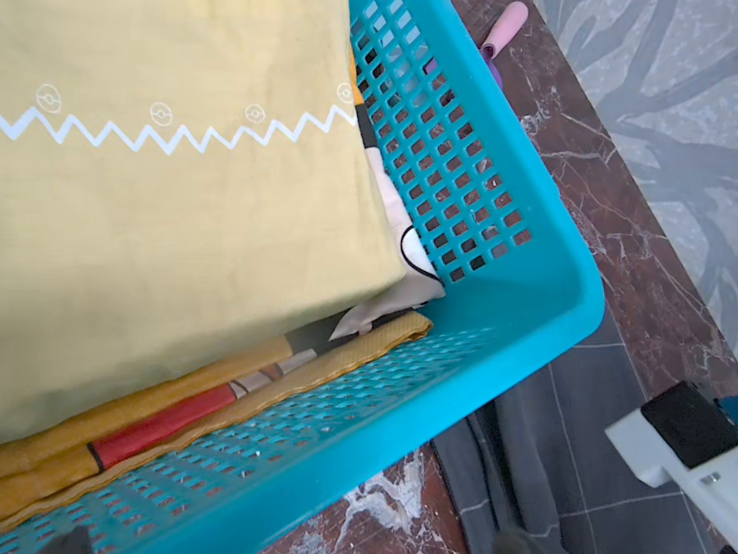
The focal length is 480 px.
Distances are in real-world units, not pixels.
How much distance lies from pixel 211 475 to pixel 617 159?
0.59 m

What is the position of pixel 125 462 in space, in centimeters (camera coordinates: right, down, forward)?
(-9.8, 7.0, 17.8)

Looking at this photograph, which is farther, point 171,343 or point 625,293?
point 625,293

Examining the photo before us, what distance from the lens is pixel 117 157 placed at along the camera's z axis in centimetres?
19.8

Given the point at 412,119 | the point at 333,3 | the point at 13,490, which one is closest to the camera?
the point at 13,490

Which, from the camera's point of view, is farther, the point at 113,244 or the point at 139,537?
the point at 113,244

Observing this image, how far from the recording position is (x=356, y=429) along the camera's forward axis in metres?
0.15

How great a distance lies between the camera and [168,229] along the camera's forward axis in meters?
0.21

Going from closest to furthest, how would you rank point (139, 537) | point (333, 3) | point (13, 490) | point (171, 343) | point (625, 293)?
point (139, 537), point (13, 490), point (171, 343), point (333, 3), point (625, 293)

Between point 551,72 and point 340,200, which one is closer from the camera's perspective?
point 340,200

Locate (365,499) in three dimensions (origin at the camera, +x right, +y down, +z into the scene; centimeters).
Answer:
(-0.4, 11.0, 25.6)

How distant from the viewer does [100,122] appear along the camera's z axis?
0.638ft

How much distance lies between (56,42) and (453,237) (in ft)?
0.73

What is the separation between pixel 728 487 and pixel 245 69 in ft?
0.96

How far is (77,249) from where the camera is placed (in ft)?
0.57

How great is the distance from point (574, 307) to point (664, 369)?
29.9cm

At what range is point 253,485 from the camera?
0.414 ft

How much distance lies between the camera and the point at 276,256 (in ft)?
0.78

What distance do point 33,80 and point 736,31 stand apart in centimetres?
67.6

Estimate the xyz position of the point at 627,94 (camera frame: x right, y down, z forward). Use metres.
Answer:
(0.310, -0.211, 0.662)

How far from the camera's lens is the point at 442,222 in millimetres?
297

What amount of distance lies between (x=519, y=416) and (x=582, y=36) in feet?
1.78

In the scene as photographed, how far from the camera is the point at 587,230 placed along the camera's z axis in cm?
50.3
